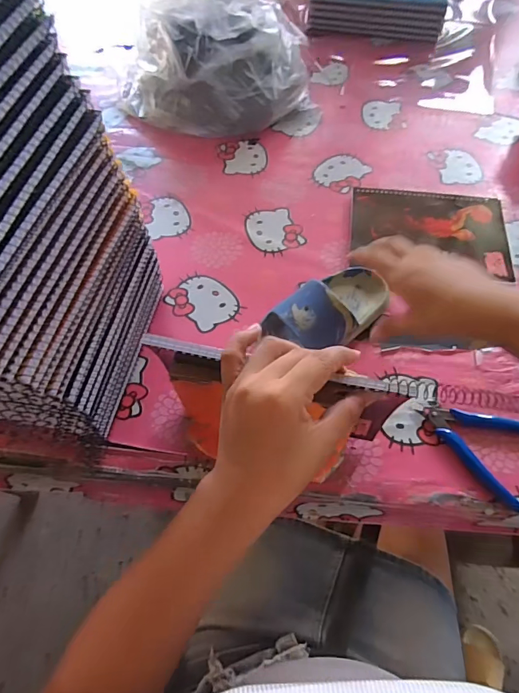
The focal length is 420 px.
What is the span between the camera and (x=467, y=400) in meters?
0.443

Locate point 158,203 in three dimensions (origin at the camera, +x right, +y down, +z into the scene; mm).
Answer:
(-145, -204, 598)

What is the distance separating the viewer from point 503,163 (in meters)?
0.625

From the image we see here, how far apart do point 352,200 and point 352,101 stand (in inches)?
9.97

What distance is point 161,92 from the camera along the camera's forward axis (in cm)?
66.9

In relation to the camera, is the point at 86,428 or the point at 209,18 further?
the point at 209,18

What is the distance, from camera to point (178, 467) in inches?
16.09

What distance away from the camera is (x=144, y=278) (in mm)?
438

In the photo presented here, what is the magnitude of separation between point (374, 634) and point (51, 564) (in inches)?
42.42

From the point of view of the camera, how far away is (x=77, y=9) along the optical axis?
5.215 ft

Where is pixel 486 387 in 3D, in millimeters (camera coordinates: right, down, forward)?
(245, 44, 452)

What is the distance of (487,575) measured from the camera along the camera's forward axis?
1.098 meters

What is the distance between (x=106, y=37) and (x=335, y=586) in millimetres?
2087

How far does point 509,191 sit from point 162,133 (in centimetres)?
53.0

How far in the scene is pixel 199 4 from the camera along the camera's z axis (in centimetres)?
54.9

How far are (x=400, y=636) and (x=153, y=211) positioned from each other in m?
0.618

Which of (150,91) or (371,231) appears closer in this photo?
(371,231)

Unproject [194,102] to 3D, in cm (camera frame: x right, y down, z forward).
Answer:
(-10.1, -37.4, 64.7)

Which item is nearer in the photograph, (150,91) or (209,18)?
(209,18)

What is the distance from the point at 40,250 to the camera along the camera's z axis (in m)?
0.268

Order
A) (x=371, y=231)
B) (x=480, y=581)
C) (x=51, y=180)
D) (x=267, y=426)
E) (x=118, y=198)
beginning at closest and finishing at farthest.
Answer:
(x=267, y=426) → (x=51, y=180) → (x=118, y=198) → (x=371, y=231) → (x=480, y=581)

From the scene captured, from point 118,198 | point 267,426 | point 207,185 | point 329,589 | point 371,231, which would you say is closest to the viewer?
point 267,426

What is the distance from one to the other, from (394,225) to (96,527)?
1148mm
